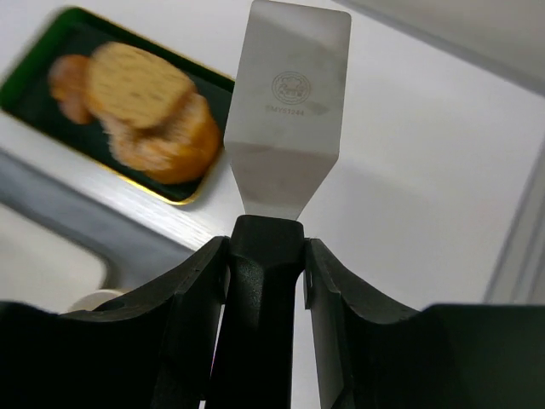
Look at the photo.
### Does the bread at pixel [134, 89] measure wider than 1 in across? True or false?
true

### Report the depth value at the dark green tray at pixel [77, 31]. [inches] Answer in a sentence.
Relative to the camera, the dark green tray at pixel [77, 31] sits at a depth of 18.7 in.

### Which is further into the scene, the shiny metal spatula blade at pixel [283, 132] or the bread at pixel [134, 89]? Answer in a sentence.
For the shiny metal spatula blade at pixel [283, 132] versus the bread at pixel [134, 89], the deeper object is the bread.

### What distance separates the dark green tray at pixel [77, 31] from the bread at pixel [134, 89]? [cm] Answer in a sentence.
The Euclidean distance from the dark green tray at pixel [77, 31] to the bread at pixel [134, 89] measures 23.8 cm.

